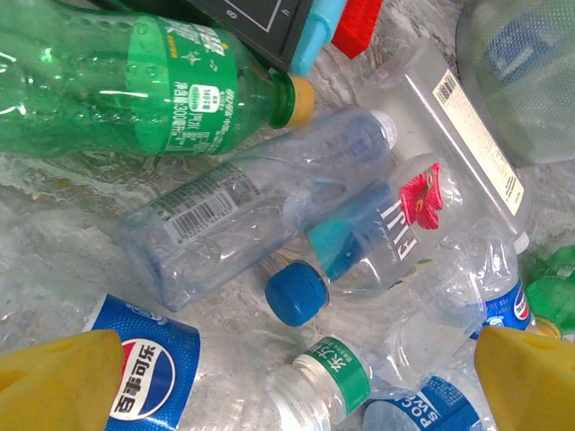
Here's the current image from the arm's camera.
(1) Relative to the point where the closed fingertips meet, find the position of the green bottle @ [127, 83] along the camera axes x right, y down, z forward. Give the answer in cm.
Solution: (-6.3, -8.5, 3.9)
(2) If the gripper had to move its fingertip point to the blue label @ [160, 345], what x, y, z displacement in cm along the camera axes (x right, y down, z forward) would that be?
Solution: (-5.1, 1.4, 4.0)
